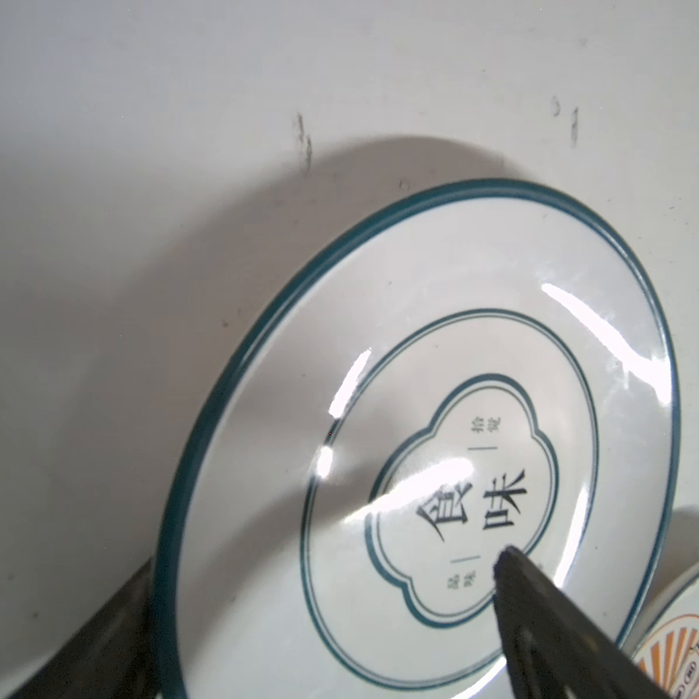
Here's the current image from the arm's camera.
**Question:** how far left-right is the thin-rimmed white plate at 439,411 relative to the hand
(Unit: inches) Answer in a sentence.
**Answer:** The lateral offset of the thin-rimmed white plate at 439,411 from the gripper fingertips is 1.2 in right.

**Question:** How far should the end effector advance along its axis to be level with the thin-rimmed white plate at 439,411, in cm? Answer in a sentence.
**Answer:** The approach depth from the fingertips to the thin-rimmed white plate at 439,411 is about 3.1 cm.

